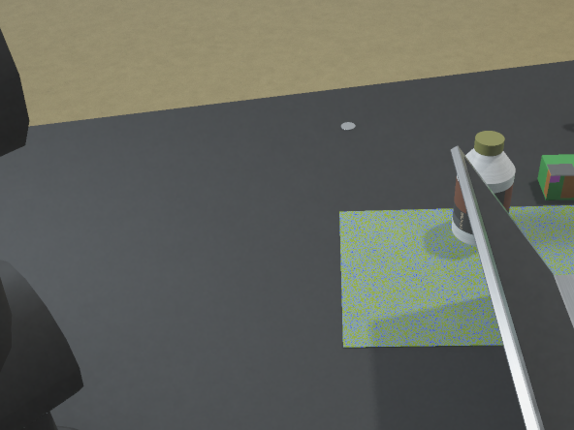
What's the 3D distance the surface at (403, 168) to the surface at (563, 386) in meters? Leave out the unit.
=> 0.463
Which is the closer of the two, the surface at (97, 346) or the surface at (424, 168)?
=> surface at (97, 346)
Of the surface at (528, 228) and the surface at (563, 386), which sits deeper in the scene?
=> surface at (528, 228)
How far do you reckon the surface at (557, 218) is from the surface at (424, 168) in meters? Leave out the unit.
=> 0.180
